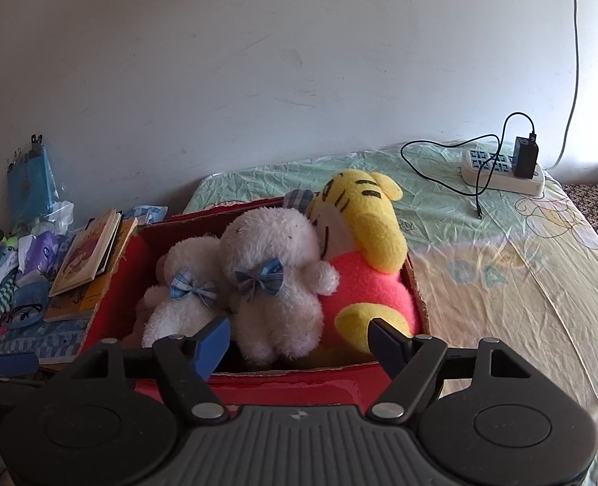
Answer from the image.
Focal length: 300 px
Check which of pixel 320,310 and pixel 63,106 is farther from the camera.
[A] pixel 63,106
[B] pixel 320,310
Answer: A
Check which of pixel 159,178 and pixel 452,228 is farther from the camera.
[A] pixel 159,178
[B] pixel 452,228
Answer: A
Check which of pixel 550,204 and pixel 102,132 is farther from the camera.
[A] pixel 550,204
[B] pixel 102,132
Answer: B
